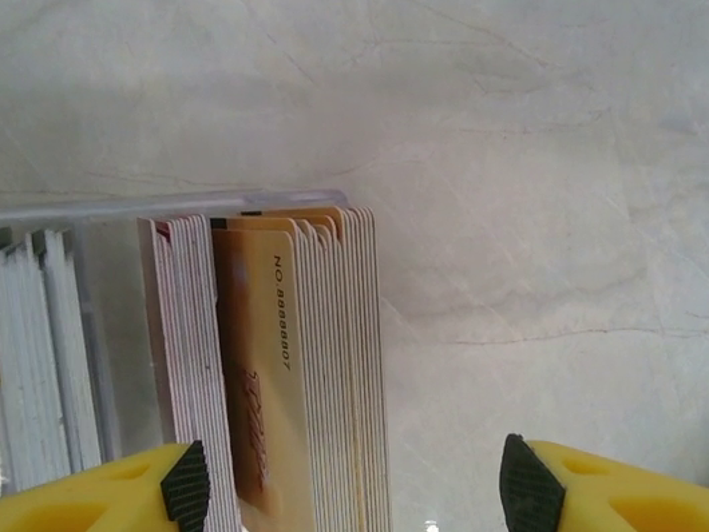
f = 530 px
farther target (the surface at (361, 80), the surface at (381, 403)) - the surface at (361, 80)
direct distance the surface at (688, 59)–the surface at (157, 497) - 8 in
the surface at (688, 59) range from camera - 7 in
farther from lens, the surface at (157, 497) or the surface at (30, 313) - the surface at (30, 313)
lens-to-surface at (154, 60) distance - 7 in
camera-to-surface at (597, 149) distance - 7 in
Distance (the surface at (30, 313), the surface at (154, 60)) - 4 in
